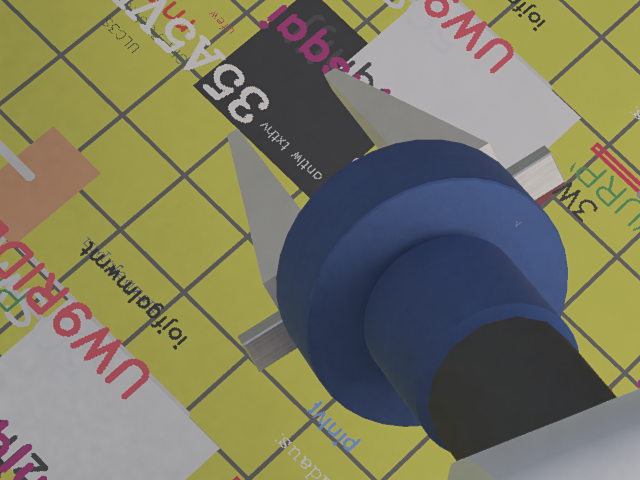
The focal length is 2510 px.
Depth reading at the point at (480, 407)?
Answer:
~678 millimetres
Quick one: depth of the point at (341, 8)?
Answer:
~1046 millimetres
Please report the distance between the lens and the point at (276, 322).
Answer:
~769 millimetres
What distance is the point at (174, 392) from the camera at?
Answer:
~965 millimetres
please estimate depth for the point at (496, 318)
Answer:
~700 millimetres
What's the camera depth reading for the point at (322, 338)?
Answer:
~742 millimetres
